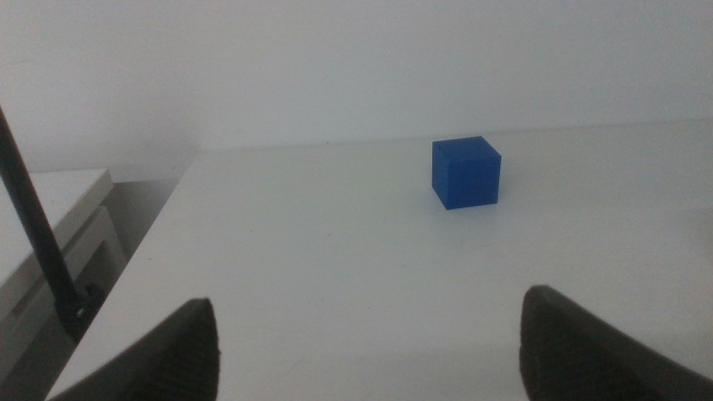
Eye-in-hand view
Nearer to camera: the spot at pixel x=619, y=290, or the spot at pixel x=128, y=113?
the spot at pixel x=619, y=290
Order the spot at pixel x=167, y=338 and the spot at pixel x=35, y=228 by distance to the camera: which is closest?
the spot at pixel x=167, y=338
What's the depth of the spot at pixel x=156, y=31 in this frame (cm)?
approx. 55.7 centimetres
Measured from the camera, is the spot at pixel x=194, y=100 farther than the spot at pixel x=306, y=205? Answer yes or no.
yes
